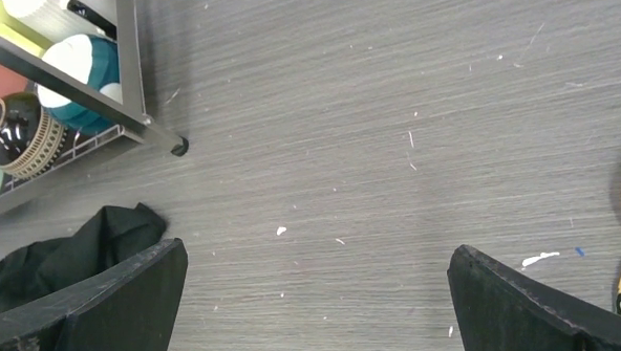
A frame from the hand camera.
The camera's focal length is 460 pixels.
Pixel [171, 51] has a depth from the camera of 59.7 cm.
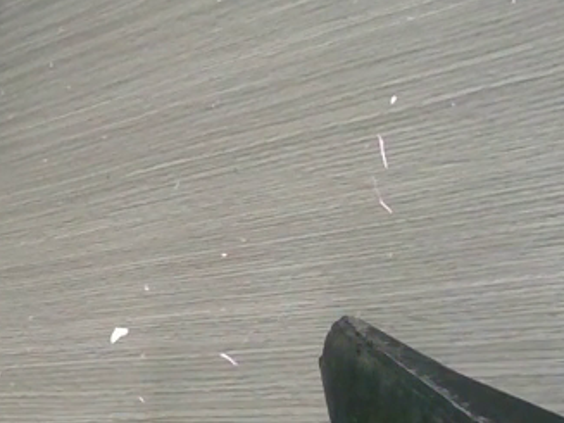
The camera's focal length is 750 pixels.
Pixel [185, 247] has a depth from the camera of 36.9 cm.
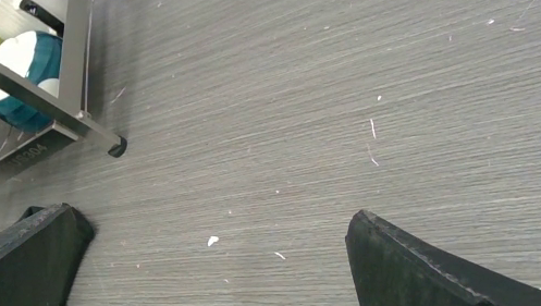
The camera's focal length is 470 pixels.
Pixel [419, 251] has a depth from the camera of 11.0 cm.
